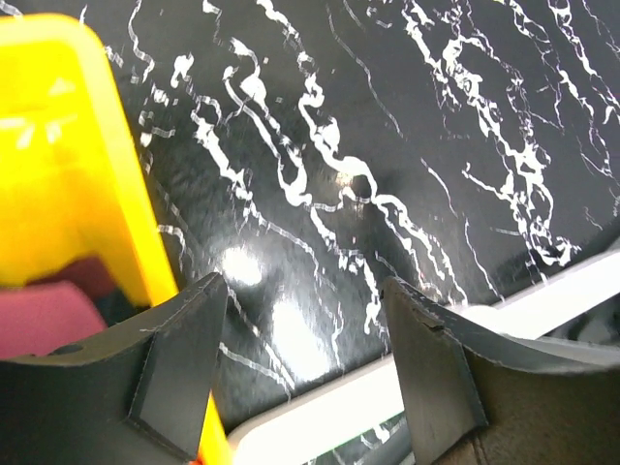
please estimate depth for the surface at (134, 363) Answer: 7.1 centimeters
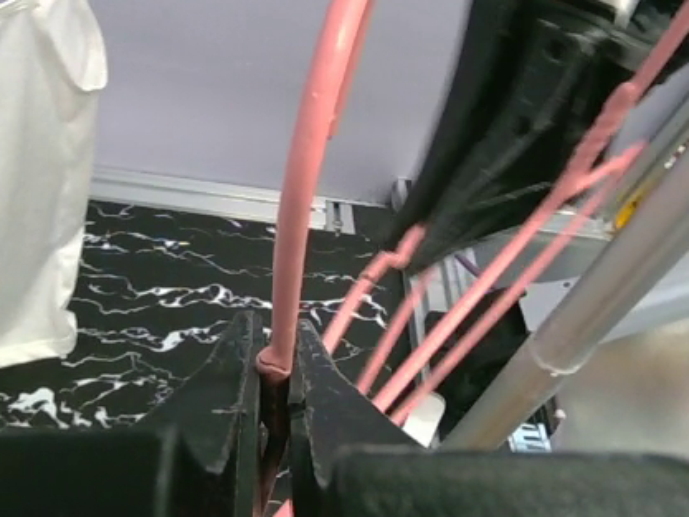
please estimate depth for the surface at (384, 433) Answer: 8.3 centimeters
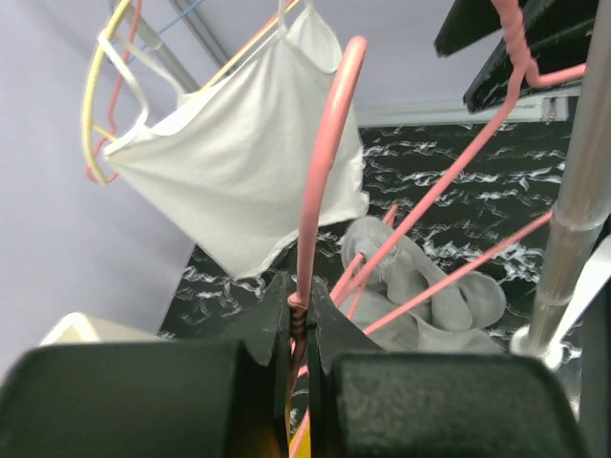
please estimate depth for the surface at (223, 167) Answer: 48.5 centimeters
